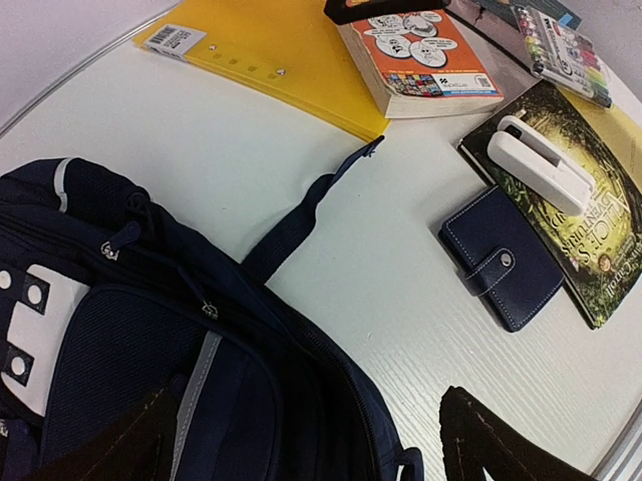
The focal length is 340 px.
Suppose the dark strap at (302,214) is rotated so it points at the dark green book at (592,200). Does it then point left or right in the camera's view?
right

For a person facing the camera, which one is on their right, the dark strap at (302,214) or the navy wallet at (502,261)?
the dark strap

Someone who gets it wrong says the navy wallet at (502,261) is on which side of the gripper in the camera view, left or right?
left

